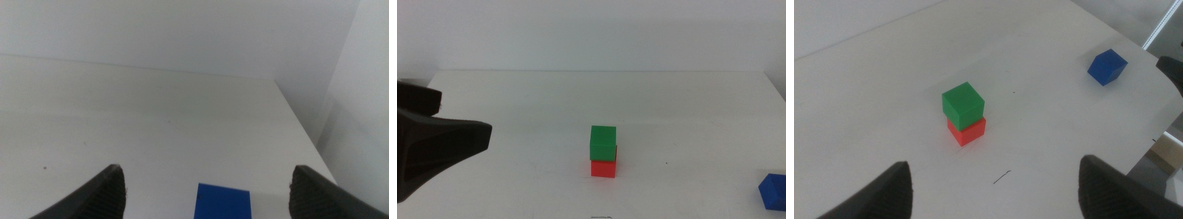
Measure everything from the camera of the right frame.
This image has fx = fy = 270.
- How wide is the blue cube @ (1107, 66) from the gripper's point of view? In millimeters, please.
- 72 mm
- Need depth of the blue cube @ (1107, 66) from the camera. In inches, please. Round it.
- 23 in
